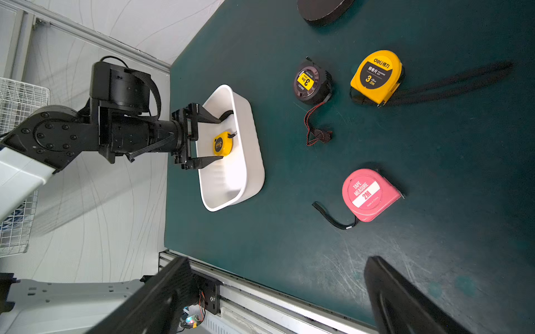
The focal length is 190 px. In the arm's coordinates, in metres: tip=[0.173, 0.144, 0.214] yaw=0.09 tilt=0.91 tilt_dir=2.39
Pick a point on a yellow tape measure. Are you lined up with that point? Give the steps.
Yellow tape measure: pixel (222, 144)
Where the gripper would land if lowered vertically: (376, 224)
Offset right in the picture ~ -0.320 m
Offset up in the picture ~ 0.152 m
Picture right, in the arm's axes = (cos(yaw), sin(yaw)) = (cos(0.09), sin(0.09)) = (0.996, 0.090)
Picture up, in the arm's axes = (-sin(yaw), cos(yaw)) = (-0.090, 0.996)
Move = offset right * picture right + offset up * picture up = -0.320 * (0.996, 0.090) + 0.152 * (-0.090, 0.996) = (-0.332, 0.123) m
Goal = tip + move = (0.173, 0.144) + (-0.332, 0.123) = (-0.159, 0.267) m
Length of the move = sqrt((-0.332)**2 + 0.123**2) = 0.354 m
Lined up (within 0.02 m)? 0.354 >= 0.02, so no
